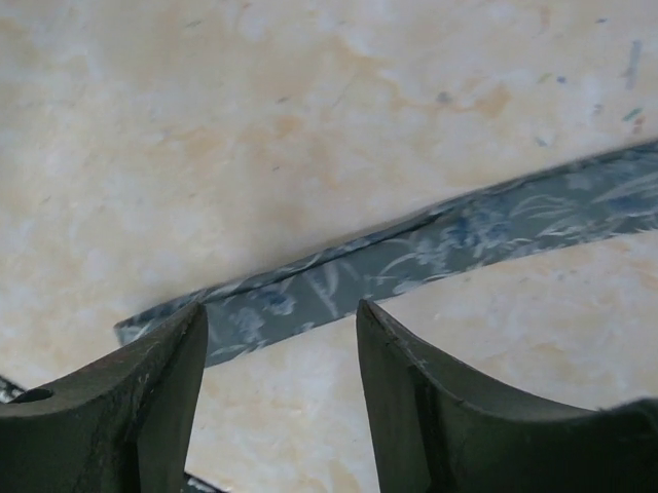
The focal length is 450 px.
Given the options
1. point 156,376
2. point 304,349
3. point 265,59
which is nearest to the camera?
point 156,376

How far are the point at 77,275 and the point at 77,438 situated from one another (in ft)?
0.708

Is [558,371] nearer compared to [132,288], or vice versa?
[132,288]

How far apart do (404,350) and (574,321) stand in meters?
0.212

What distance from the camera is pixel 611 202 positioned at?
0.795 ft

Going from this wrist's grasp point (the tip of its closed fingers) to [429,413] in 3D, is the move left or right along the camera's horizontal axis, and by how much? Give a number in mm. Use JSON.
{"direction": "right", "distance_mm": 33}

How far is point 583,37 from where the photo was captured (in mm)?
246

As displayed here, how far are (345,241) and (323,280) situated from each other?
0.028 meters

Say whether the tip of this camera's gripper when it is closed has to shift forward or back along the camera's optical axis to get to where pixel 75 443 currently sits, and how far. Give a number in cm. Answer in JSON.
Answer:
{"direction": "back", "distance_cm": 9.4}

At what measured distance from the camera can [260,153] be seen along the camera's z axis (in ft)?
0.787

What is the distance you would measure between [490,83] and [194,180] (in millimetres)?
168

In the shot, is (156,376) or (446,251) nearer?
(156,376)

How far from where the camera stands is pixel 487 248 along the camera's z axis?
243mm

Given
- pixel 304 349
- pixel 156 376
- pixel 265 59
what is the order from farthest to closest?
pixel 304 349 > pixel 265 59 > pixel 156 376

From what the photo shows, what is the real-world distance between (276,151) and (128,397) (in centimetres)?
18.4

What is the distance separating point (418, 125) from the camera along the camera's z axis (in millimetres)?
245

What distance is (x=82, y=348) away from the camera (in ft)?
0.809

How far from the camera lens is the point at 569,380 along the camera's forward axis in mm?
276

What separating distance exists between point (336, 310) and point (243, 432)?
0.099 meters

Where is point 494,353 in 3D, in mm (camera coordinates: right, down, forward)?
(96, 63, 269)

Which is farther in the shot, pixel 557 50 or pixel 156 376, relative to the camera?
pixel 557 50

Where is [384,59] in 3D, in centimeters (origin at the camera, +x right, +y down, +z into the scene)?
(2.9, -9.9, 23.8)

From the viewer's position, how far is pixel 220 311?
0.231m

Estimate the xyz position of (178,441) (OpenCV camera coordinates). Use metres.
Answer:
(-0.038, 0.048, 0.107)

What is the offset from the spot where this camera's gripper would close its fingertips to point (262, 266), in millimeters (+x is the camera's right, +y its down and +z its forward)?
(-22, -10, 101)

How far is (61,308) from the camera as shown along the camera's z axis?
24.2 cm

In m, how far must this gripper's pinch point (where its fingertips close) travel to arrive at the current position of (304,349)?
0.117
